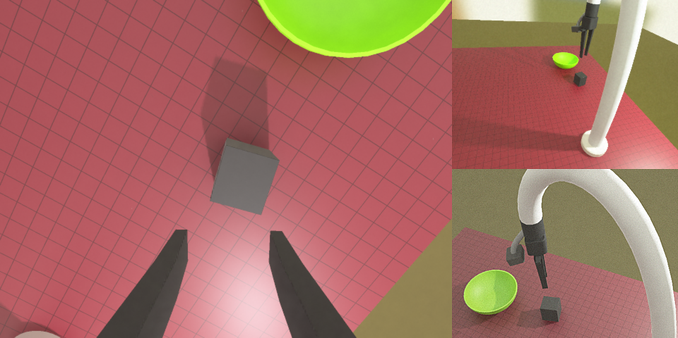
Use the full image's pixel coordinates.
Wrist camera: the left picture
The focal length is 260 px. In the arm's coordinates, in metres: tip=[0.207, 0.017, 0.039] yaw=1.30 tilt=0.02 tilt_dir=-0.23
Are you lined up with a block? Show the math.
Block: at (244, 176)
Going straight down, the gripper lands at: (229, 178)
Gap right in the image ≈ 0.012 m
Gap up in the image ≈ 0.001 m
Image right, in the arm's axes = (cos(yaw), sin(yaw)) = (cos(1.30), sin(1.30)) = (0.267, 0.964)
Image up, in the arm's axes = (-sin(yaw), cos(yaw)) = (-0.964, 0.267)
Move = gap right × image right + gap up × image up = 0.012 × (0.267, 0.964) + 0.001 × (-0.964, 0.267) = (0.002, 0.012) m
Target = tip + move = (0.207, 0.017) + (0.002, 0.012) = (0.209, 0.029) m
Distance to move = √(0.002² + 0.012²) = 0.012 m
Lined up (within 0.02 m)? 0.012 < 0.02, so yes
